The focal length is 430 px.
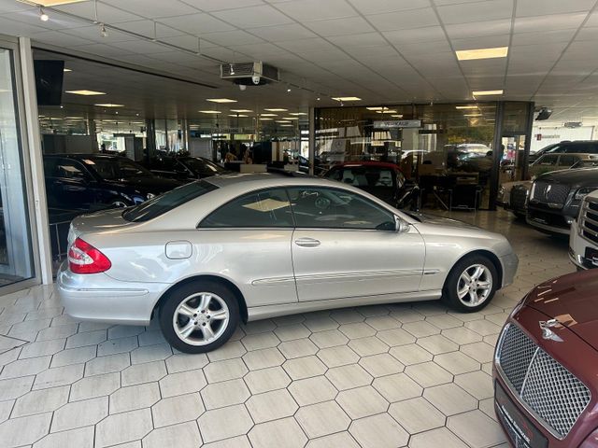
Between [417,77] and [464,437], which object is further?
[417,77]

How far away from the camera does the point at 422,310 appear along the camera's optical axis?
4.18m

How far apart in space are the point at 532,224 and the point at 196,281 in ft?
19.9

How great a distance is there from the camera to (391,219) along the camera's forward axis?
12.2 ft

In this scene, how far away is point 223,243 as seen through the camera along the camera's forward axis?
3.15m

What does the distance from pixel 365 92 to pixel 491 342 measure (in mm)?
7496

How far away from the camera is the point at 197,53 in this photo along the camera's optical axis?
5.67 meters

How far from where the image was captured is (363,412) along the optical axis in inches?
102

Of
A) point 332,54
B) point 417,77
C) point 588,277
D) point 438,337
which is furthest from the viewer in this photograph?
point 417,77

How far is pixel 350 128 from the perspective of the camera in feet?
44.9

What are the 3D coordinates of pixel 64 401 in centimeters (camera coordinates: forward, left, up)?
(268, 147, -112)

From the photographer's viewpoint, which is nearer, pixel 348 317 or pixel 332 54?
pixel 348 317

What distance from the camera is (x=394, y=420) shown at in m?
2.51

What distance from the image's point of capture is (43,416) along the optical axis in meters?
2.53

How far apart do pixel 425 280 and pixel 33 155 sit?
14.6 feet

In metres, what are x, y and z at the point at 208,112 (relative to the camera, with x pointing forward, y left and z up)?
(17.06, 3.60, 4.45)

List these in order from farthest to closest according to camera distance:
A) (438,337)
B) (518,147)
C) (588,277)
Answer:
(518,147) > (438,337) > (588,277)

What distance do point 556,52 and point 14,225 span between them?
7.06 meters

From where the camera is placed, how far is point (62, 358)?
3.23 meters

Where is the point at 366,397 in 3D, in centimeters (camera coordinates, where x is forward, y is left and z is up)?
(274, -43, -111)

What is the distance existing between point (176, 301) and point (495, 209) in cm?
1052

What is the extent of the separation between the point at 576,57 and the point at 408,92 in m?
4.25

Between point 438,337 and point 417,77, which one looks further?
point 417,77
